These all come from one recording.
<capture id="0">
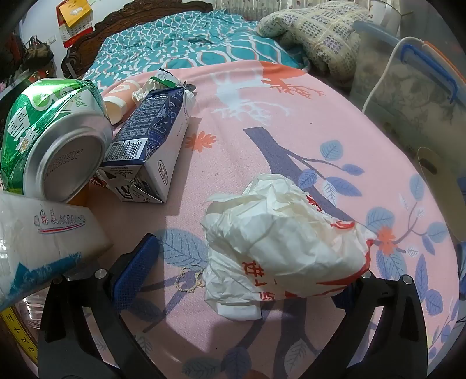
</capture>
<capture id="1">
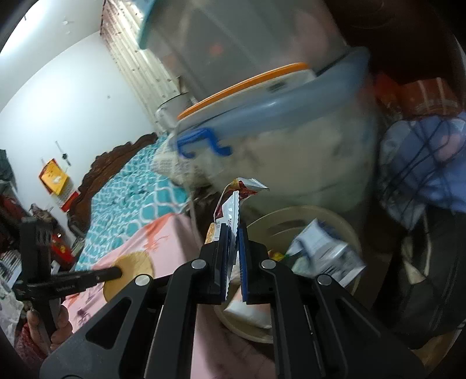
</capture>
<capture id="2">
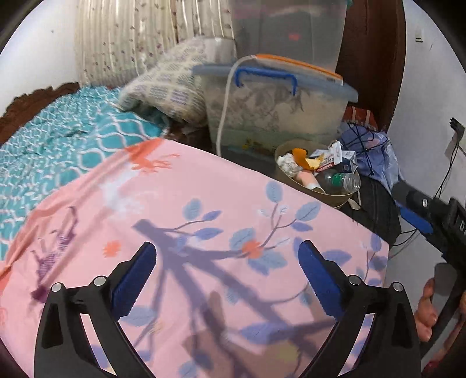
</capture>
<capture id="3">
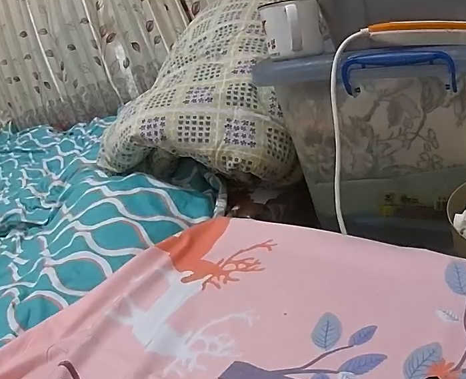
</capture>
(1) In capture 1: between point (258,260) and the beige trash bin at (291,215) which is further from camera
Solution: beige trash bin at (291,215)
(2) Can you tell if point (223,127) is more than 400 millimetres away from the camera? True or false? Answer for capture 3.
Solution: True.
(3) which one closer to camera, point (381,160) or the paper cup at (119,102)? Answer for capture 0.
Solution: point (381,160)
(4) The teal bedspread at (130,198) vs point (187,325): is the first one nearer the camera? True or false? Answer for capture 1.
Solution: False.
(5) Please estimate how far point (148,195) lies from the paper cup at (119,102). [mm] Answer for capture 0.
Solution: 165
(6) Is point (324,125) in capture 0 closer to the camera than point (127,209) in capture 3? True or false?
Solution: True.
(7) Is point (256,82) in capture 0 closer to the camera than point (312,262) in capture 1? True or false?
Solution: False.
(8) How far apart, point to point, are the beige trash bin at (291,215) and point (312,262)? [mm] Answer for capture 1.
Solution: 138
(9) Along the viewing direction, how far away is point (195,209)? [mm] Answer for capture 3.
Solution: 738
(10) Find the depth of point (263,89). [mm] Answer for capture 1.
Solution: 194
